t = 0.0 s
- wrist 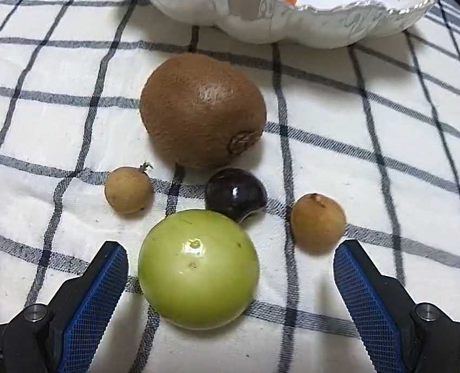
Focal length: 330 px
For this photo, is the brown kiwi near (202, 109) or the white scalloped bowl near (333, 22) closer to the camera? The brown kiwi.
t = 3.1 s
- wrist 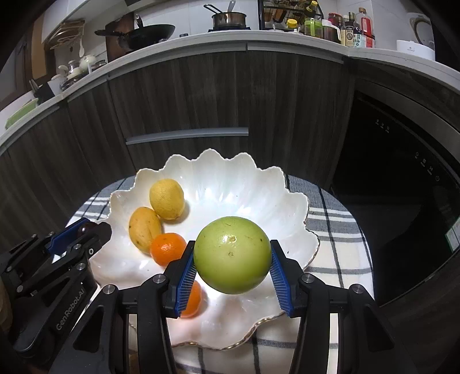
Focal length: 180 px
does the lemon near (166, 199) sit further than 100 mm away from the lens Yep.
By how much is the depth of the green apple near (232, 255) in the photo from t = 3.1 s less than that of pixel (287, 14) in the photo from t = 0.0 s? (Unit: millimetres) 73 mm.
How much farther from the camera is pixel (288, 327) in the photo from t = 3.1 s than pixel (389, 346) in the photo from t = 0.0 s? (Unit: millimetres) 81 mm.
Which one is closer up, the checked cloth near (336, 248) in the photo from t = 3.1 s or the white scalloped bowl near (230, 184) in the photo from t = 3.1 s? The checked cloth.
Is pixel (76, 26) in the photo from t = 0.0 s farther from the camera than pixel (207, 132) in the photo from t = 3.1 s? Nope.
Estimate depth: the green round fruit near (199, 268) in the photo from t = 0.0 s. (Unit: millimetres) 109 mm.
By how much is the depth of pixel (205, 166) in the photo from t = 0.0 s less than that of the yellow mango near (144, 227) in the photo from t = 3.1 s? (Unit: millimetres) 64 mm.
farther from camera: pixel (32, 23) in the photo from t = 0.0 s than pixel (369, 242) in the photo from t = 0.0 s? Yep.
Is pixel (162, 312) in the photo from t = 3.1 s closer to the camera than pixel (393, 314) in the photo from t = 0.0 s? Yep.
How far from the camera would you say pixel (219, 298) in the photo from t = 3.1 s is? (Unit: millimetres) 182 mm.
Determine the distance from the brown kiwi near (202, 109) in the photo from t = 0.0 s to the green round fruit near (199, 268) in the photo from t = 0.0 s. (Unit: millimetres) 67 mm.
